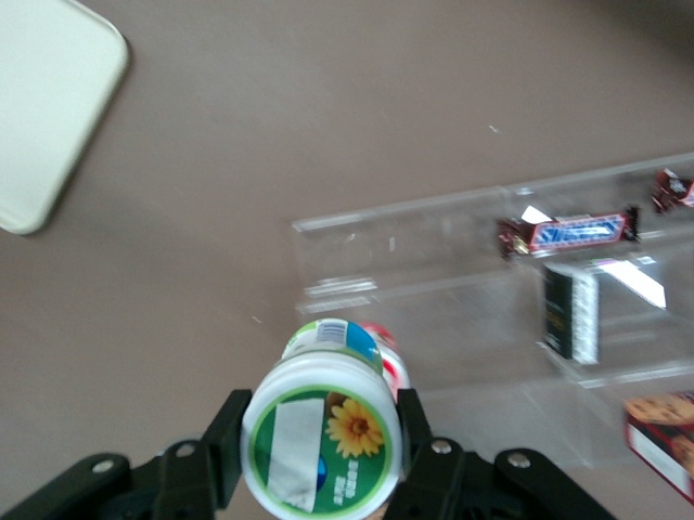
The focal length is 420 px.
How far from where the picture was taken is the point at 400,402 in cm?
13.2

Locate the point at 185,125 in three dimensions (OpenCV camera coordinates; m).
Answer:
(-0.190, -0.155, 0.475)

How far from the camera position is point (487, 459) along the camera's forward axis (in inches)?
15.06

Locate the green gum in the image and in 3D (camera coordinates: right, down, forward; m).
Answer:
(322, 434), at (-0.009, 0.054, 0.130)

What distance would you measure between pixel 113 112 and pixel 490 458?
21.32 inches

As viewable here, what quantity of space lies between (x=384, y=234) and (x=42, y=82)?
0.429 m

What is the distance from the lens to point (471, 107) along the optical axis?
1.515ft

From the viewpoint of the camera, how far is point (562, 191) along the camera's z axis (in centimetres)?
46.6

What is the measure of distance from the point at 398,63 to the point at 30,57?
41.8cm

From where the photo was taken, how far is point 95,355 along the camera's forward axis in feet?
1.656

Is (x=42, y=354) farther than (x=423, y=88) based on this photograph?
Yes

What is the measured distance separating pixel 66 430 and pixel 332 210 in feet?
1.410

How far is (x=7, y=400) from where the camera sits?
514 millimetres

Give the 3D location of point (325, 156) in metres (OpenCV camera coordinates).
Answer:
(-0.030, -0.118, 0.472)

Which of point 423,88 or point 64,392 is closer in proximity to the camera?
point 423,88

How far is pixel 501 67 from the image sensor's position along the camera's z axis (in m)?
0.457

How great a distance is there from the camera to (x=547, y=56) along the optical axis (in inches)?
17.88
